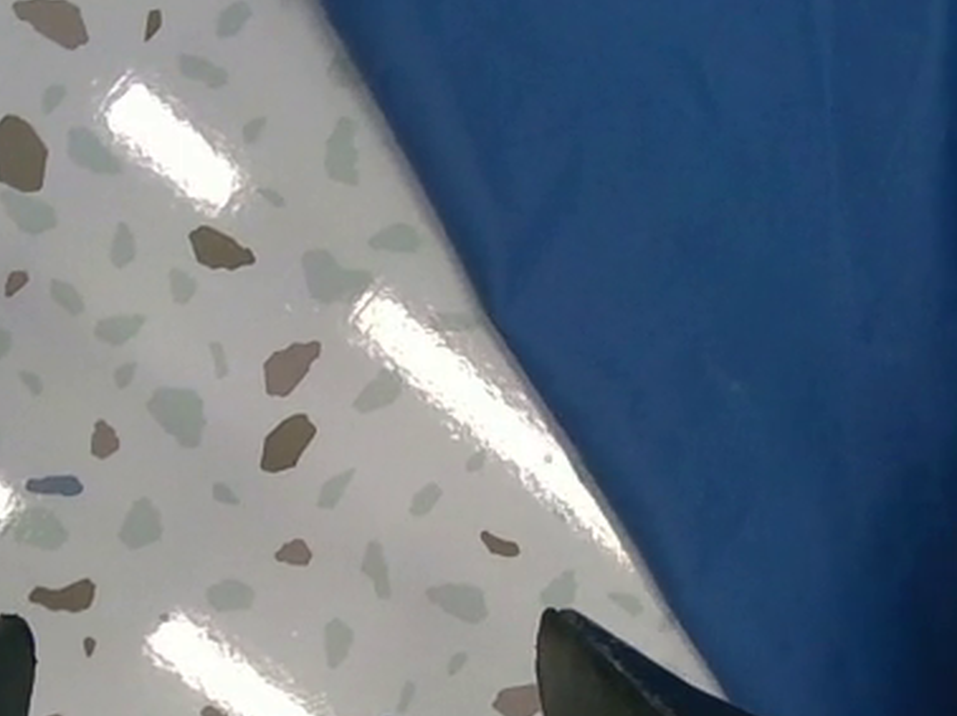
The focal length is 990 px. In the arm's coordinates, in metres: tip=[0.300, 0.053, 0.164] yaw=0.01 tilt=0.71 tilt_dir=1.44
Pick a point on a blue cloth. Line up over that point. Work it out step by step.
Blue cloth: pixel (765, 130)
Spot straight below the gripper: (246, 481)
Gap right in the picture ≈ 0.159 m
Gap up in the picture ≈ 0.107 m
Picture right, in the arm's axes = (cos(yaw), sin(yaw)) = (cos(0.01), sin(0.01)) = (1.000, 0.010)
Picture up, in the arm's axes = (-sin(yaw), cos(yaw)) = (-0.010, 1.000)
Move = gap right × picture right + gap up × picture up = 0.159 × (1.000, 0.010) + 0.107 × (-0.010, 1.000) = (0.158, 0.109) m
Target = tip + move = (0.300, 0.053) + (0.158, 0.109) = (0.458, 0.162) m
Length of the move = √(0.158² + 0.109²) = 0.192 m
Already lined up (within 0.02 m)? 0.192 ≥ 0.02, so no
